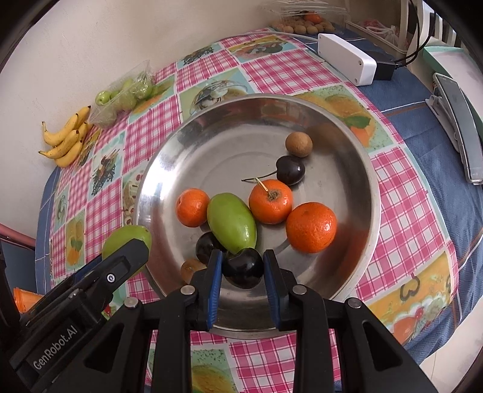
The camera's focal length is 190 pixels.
A gripper closing on the dark cherry at x=242, y=269 needs an opening of about 0.026 m.
Of the pair the small brown fruit at x=299, y=145 and the steel bowl, the one farther out is the steel bowl.
